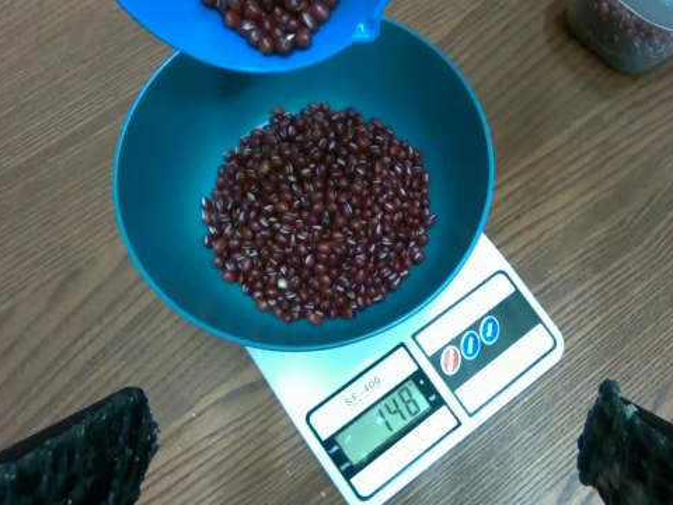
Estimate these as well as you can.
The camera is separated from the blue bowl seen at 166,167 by 23.9 centimetres.
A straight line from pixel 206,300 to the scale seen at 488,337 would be 15.5 centimetres long.
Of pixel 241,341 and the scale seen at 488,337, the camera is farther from the scale seen at 488,337.
